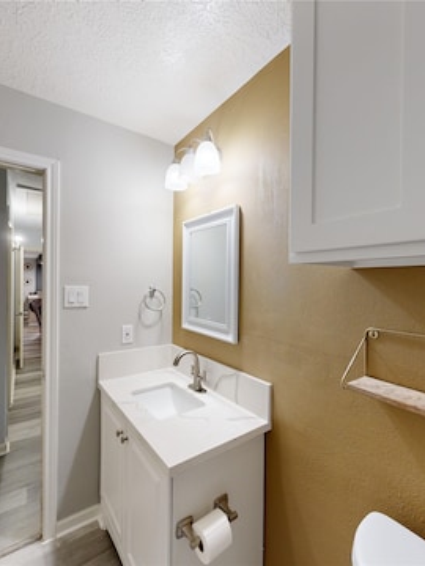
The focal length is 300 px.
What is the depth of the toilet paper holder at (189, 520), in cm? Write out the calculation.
Opposite edges: (176, 538), (230, 505)
True size ≈ 21.0 cm
Size in pixels = √((230 − 176)² + (538 − 505)²) = 63 px
Distance = focal length × true size ÷ size in pixels = 300 × 21.0 ÷ 63 = 100.0 cm
